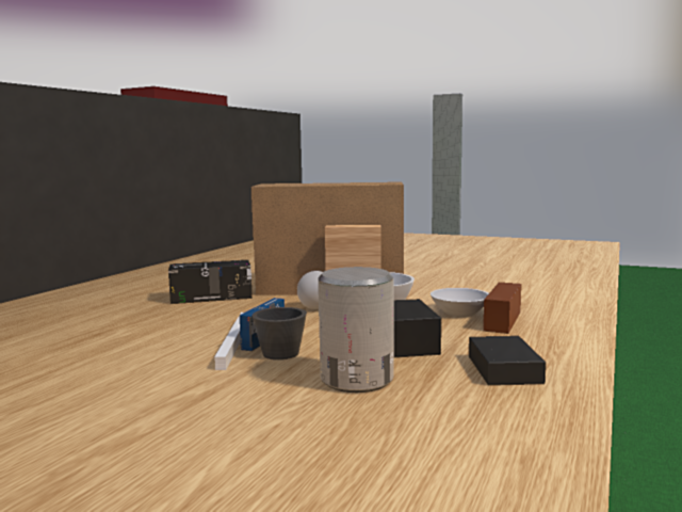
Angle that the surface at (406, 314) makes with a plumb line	89 deg
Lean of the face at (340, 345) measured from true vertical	0 deg
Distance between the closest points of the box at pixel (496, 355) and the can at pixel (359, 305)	0.090m
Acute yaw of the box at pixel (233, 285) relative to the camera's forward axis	77 deg
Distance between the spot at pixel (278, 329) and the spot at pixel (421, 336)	0.159m
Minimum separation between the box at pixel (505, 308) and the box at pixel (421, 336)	0.079m
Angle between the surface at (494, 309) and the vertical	0 deg
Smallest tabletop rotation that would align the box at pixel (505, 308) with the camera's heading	24 deg
